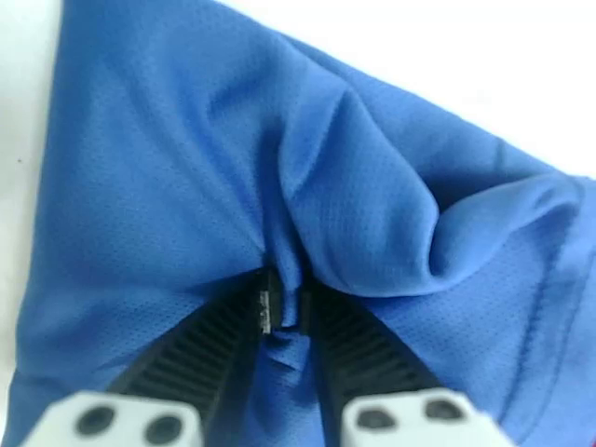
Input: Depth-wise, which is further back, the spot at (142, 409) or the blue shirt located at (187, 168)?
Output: blue shirt located at (187, 168)
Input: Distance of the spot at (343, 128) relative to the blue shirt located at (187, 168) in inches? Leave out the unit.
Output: 1.6
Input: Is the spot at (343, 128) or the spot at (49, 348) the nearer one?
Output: spot at (343, 128)
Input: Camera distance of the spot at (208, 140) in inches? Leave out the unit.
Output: 4.1
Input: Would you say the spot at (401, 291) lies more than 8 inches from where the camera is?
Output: No
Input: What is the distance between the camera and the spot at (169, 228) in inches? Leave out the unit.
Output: 4.3
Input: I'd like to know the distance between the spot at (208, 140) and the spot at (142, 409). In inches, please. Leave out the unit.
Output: 2.4
